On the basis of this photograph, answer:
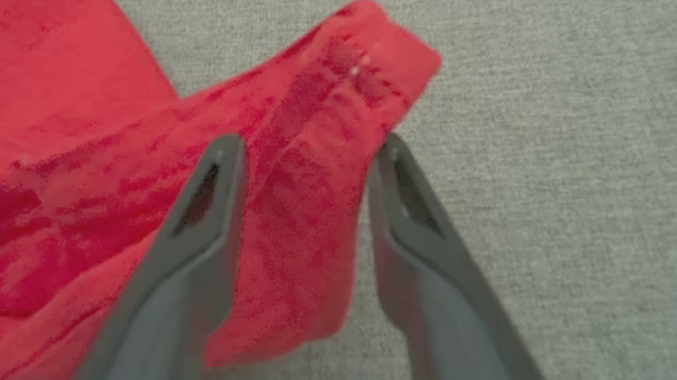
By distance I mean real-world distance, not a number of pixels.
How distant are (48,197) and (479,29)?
0.136 m

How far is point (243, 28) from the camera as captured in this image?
197mm

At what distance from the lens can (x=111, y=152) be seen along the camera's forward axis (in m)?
0.127

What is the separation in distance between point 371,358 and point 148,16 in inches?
5.43

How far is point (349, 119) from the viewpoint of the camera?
0.324 feet

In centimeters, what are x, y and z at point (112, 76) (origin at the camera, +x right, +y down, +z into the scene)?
(-6.6, -3.3, 16.7)

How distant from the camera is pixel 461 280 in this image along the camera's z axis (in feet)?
0.239

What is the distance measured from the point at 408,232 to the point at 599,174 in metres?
0.101

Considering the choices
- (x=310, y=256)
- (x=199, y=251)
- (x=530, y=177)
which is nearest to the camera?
(x=199, y=251)

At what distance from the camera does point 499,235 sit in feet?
0.508

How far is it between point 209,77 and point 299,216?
0.300 ft

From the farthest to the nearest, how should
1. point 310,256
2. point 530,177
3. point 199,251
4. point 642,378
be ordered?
point 530,177 → point 642,378 → point 310,256 → point 199,251

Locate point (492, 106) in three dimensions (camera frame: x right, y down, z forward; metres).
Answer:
(0.044, -0.024, 0.174)

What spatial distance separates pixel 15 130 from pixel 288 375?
97 millimetres

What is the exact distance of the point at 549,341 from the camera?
0.143 metres

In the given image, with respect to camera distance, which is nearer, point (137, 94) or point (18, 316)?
point (18, 316)

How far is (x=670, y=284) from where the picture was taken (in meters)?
0.148

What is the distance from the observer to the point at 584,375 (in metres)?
0.140

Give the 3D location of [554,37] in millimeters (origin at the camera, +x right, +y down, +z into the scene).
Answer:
(66, -47, 187)

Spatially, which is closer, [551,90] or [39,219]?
[39,219]

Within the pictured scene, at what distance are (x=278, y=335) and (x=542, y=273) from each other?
65 millimetres

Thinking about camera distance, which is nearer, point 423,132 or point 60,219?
point 60,219

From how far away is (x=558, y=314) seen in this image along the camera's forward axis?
0.478ft
